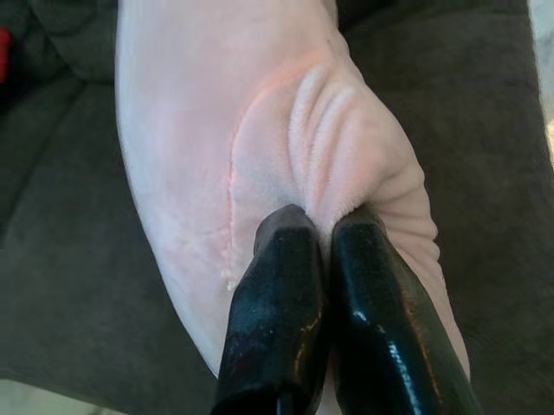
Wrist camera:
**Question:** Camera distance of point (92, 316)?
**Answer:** 18.8 inches

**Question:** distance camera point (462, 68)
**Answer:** 13.8 inches

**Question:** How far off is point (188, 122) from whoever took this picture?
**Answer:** 4.8 inches

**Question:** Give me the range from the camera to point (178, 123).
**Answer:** 4.9 inches

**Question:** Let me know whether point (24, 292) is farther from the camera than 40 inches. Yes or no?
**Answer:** no

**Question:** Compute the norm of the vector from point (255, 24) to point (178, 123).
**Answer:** 1.7 inches

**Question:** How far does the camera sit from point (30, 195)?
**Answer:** 22.3 inches

